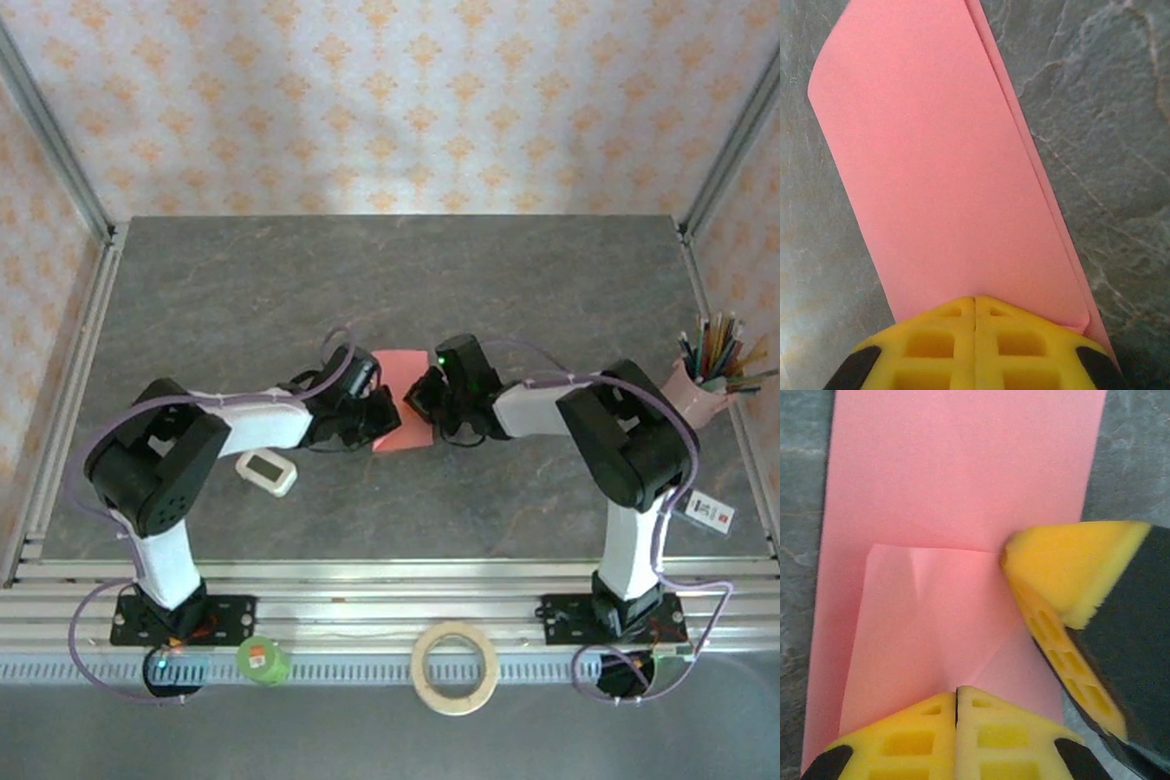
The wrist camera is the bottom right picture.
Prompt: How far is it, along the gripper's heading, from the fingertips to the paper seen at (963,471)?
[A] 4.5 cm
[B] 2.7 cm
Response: B

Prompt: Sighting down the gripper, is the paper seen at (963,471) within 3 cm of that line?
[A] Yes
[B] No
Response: B

